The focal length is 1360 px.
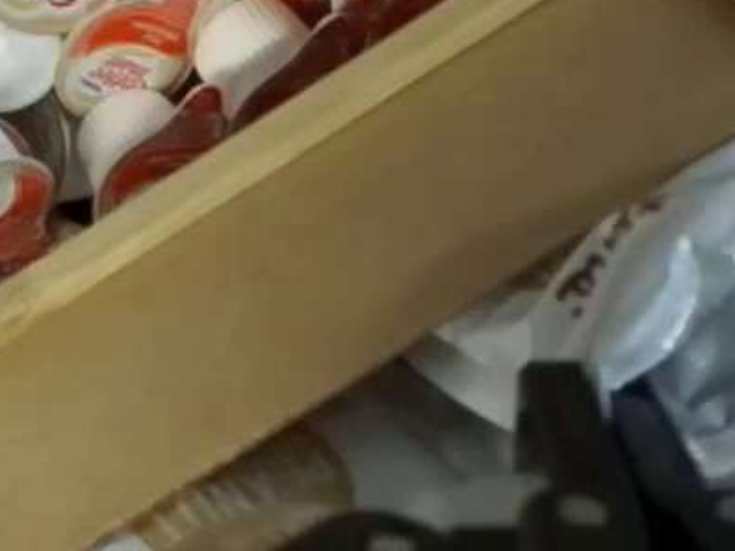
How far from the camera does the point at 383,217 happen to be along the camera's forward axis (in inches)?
8.22

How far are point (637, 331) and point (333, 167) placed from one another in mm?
70

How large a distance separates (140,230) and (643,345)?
3.47 inches

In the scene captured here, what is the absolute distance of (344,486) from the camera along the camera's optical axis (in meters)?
0.19

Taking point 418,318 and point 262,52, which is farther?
point 262,52

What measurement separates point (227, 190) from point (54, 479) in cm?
5.4

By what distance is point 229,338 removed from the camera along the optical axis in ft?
0.67

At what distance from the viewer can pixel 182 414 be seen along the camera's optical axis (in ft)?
0.65

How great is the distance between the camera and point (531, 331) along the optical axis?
0.18 metres

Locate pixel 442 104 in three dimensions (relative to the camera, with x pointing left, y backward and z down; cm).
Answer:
(-1.2, -21.9, -2.7)

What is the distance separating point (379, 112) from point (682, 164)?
5.0 centimetres

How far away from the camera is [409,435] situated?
190 mm

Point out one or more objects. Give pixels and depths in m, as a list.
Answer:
- white sachet (644, 282): 0.166 m

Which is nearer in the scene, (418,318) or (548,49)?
(418,318)

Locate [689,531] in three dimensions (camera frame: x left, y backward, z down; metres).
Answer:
(-0.030, -0.126, 0.024)

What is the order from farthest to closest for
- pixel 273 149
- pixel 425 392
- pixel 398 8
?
pixel 398 8 > pixel 273 149 > pixel 425 392

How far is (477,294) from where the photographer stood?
0.20 meters

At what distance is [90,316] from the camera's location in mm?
212
